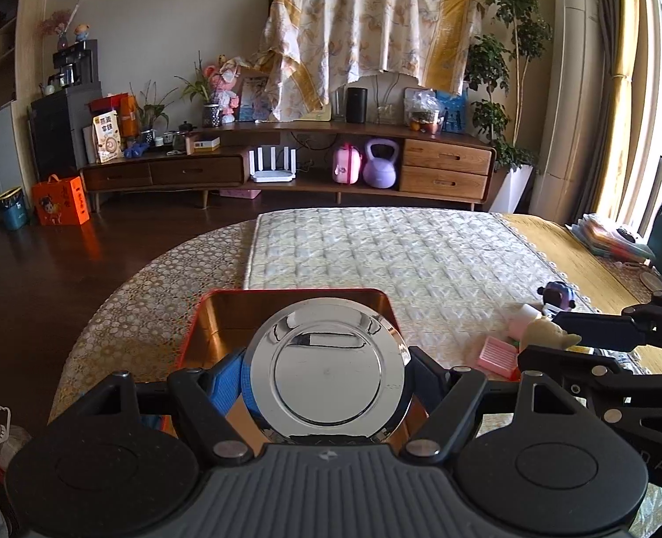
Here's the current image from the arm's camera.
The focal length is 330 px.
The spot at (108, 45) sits 1.5m from the camera.
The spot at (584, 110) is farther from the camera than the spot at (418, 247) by 0.7m.
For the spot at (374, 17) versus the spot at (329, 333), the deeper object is the spot at (374, 17).
